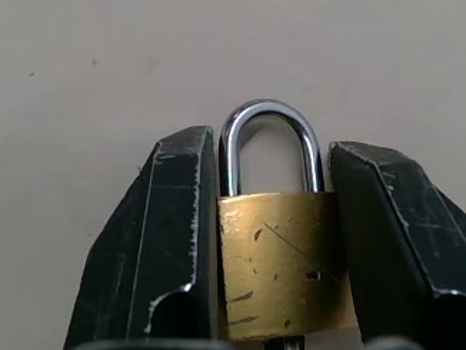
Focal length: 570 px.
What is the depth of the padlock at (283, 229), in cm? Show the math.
Physical span: about 4.1 cm
Opposite edges: (273, 100), (292, 335)
Apparent span = sqrt((292 - 273)^2 + (335 - 100)^2) = 236 px
Distance = focal length * physical span / apparent span = 570 * 4.1 / 236 = 9.9 cm
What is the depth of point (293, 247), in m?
0.094
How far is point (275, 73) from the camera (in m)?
0.110
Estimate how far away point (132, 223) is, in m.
0.071
